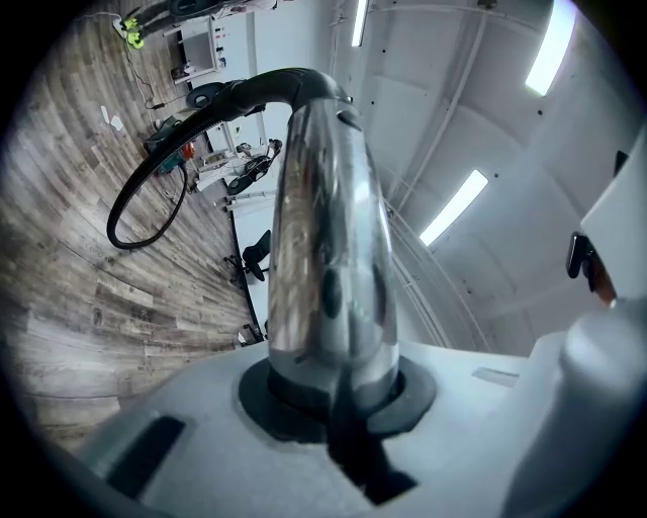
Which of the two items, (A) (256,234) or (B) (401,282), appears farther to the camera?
(A) (256,234)

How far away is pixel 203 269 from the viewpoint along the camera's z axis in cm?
152.8

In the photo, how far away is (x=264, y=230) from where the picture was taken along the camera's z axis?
329.6 cm

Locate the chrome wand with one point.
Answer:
(328, 273)

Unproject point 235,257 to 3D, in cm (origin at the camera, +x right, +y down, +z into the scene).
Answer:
(-184.4, 1.5, 271.2)

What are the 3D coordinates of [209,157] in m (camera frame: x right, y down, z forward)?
(-2.396, -1.999, 2.267)

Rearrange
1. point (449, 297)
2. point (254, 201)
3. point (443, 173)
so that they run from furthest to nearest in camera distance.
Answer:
1. point (254, 201)
2. point (449, 297)
3. point (443, 173)

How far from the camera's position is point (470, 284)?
206.4 centimetres

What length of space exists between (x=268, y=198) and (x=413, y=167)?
3.270 meters

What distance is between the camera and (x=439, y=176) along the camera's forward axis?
1.885 meters

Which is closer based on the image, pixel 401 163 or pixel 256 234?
pixel 401 163

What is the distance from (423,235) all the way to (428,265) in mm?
905

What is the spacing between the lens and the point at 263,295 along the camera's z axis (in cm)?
264.3

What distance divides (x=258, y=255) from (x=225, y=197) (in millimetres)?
2152

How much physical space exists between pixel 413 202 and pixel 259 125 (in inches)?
144.30

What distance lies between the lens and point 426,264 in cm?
254.5

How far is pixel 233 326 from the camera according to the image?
1678mm

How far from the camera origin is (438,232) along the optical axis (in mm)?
1692

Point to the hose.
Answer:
(139, 173)
